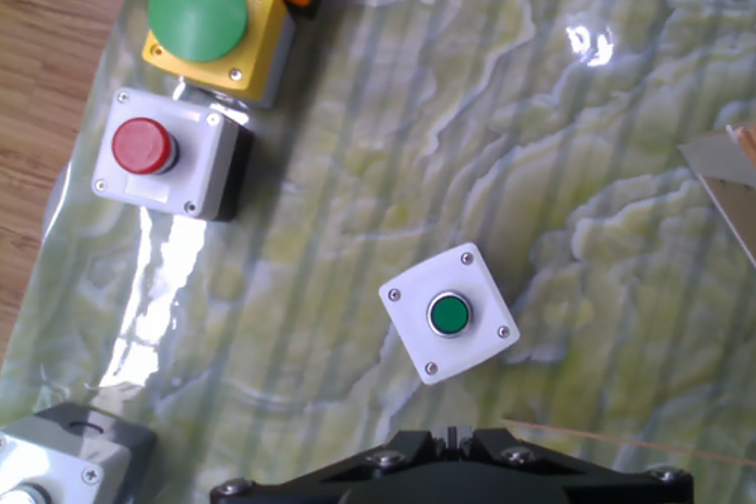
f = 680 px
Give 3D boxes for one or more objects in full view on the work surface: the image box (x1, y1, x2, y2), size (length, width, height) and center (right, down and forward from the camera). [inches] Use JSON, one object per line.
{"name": "white red button box", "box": [92, 89, 251, 221], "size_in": [3.0, 2.8, 3.6], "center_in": [-5.3, -2.5, 18.8]}

